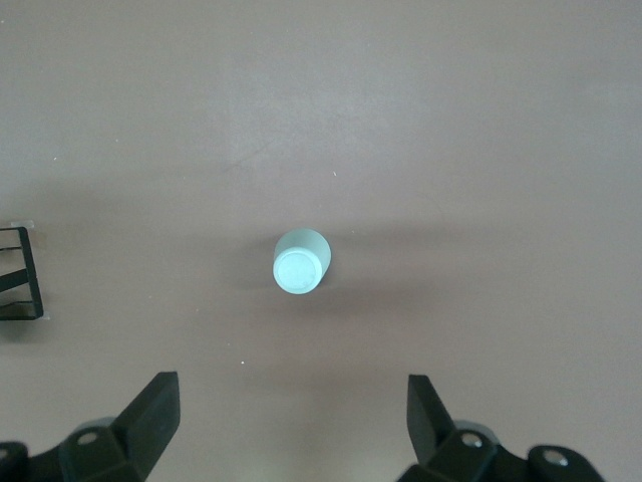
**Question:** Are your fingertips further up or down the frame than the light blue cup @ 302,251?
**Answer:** down

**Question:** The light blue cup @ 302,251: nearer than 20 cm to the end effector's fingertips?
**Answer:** no

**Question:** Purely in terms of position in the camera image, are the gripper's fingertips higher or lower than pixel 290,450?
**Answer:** higher

